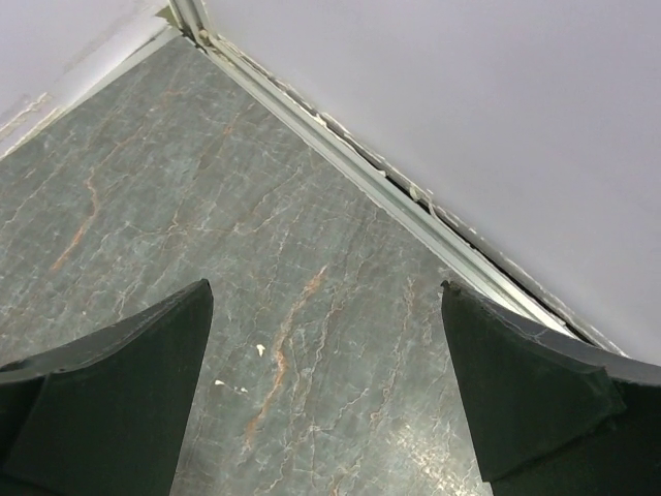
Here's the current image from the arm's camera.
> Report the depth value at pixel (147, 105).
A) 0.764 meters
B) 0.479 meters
B
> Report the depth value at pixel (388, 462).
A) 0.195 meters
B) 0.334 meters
B
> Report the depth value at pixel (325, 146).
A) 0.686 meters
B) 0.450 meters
B
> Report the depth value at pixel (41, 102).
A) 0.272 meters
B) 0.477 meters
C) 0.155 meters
B
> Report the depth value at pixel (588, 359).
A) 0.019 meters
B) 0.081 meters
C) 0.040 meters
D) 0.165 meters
B
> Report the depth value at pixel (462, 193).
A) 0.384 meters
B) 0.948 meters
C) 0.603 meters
A
